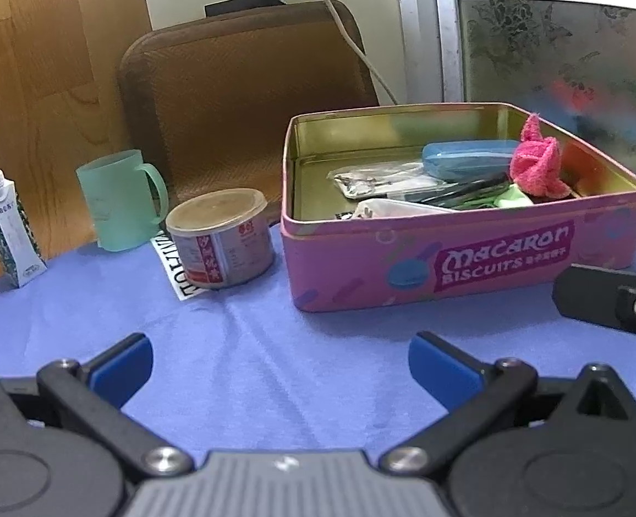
Please determine how far apart the blue tablecloth at column 277, row 359 and the open pink biscuit tin at column 458, row 260 are. In m, please. Tell me briefly. -> Best guess: 0.135 meters.
Which object has the greater depth, pixel column 493, row 75 or pixel column 89, row 304? Tell me briefly. -> Pixel column 493, row 75 is deeper.
What is the distance between the camera and pixel column 225, row 30 in m? Tell me briefly. -> It's about 0.468 meters away.
